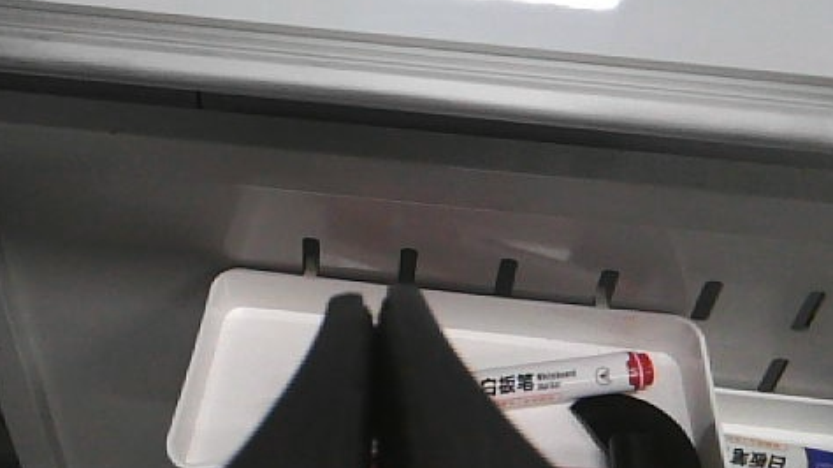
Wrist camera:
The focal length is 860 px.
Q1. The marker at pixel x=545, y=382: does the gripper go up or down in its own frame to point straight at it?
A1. down

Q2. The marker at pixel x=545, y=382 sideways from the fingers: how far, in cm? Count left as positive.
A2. -6.8

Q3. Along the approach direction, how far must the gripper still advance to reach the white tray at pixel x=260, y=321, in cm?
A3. 21.0

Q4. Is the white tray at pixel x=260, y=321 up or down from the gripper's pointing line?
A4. down

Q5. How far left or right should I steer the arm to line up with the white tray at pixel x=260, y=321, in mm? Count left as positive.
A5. +47

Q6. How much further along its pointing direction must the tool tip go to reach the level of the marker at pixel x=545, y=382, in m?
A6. 0.183

